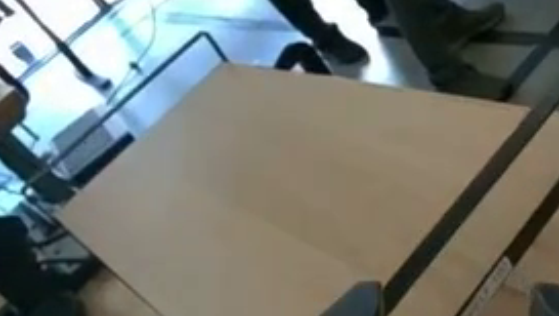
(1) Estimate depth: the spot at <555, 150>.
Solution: Roughly 297mm.
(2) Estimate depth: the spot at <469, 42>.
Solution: Roughly 2479mm.
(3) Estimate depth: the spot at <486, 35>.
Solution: Roughly 2449mm.
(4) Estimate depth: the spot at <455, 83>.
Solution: Roughly 2274mm.
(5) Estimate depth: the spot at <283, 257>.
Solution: Roughly 358mm.
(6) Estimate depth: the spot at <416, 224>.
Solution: Roughly 314mm.
